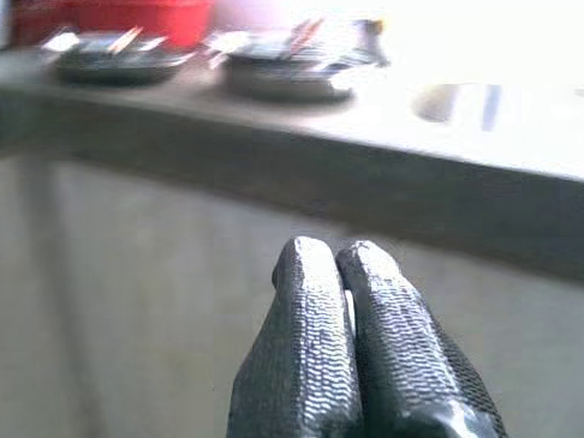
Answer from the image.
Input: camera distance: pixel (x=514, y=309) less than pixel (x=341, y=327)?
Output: No
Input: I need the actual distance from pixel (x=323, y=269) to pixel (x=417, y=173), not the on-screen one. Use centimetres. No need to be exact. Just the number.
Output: 30
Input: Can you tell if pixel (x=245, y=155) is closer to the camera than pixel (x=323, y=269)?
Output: No
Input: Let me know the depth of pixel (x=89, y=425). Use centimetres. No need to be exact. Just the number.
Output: 82
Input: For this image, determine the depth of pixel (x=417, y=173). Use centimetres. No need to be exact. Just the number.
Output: 36
